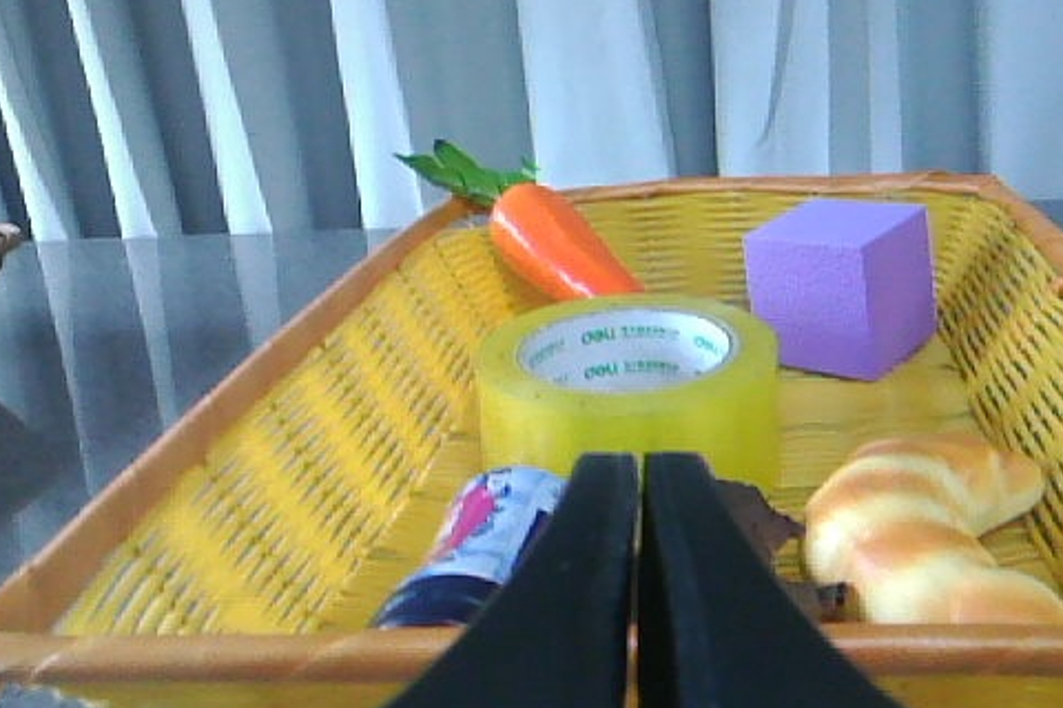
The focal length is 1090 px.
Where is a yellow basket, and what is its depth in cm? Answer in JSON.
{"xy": [198, 607], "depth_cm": 30.0}
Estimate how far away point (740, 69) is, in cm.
73.4
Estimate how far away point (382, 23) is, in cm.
76.5
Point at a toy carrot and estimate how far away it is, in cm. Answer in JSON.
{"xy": [543, 237], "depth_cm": 52.4}
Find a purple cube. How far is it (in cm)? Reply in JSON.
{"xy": [838, 268], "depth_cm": 45.6}
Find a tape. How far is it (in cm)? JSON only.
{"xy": [692, 397], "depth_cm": 35.5}
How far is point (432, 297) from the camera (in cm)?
46.1
